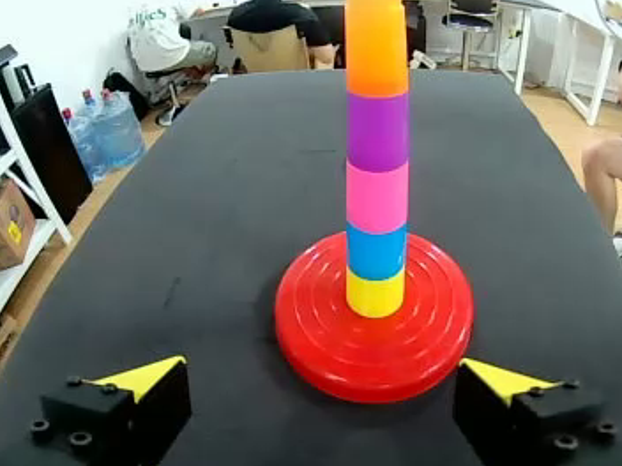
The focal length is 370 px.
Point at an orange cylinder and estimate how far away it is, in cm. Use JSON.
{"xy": [377, 18], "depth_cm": 16.0}
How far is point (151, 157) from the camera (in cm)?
56.3
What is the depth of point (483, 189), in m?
0.44
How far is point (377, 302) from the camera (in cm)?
27.4
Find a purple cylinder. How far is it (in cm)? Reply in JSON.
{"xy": [377, 119], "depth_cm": 19.0}
